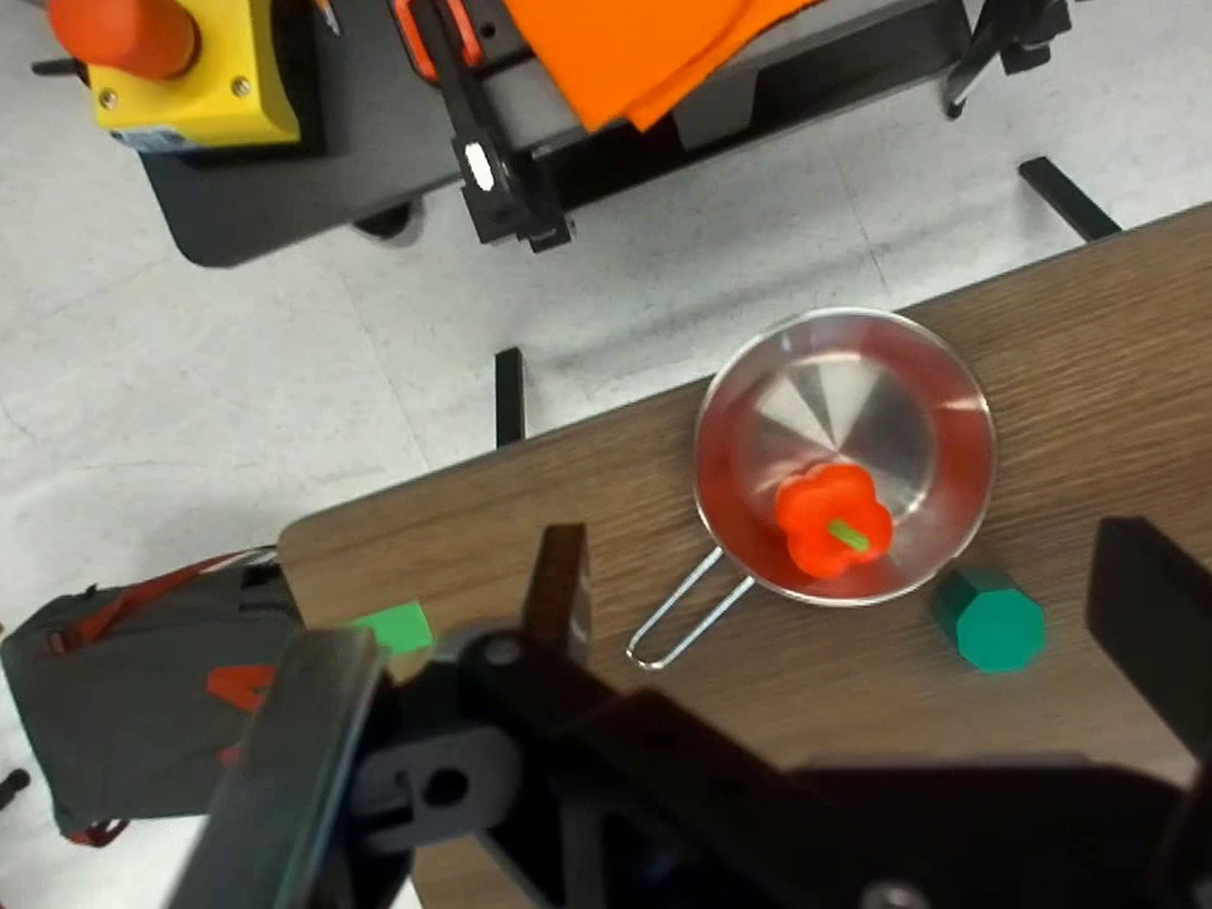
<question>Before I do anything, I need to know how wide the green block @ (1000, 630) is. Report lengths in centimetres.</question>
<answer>5</answer>
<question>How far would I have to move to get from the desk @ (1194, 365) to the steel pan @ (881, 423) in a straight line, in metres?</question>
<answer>0.15</answer>
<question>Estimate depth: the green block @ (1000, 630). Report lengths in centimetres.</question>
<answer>42</answer>
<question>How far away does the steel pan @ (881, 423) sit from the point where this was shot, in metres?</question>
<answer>0.45</answer>
